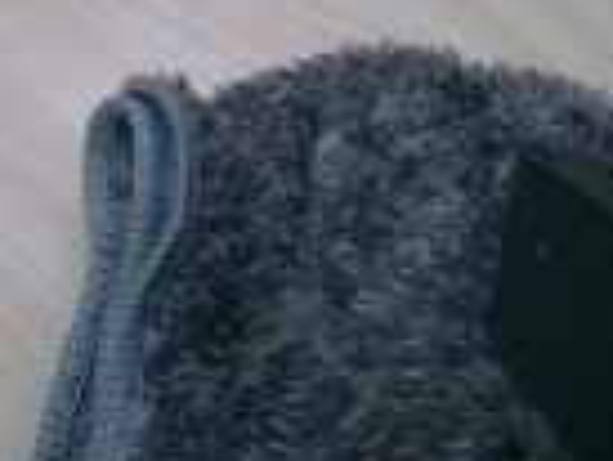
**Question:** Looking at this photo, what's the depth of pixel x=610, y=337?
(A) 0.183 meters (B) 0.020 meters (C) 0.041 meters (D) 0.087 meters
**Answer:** D

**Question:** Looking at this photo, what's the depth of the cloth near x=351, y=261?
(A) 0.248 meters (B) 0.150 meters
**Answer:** B

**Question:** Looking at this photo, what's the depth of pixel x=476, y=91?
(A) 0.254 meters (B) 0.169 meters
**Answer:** B

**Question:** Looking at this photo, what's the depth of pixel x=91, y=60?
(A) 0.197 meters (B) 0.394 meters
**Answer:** A

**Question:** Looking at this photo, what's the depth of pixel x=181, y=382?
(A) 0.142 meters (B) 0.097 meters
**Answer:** A

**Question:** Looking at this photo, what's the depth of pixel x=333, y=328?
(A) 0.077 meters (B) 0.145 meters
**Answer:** B

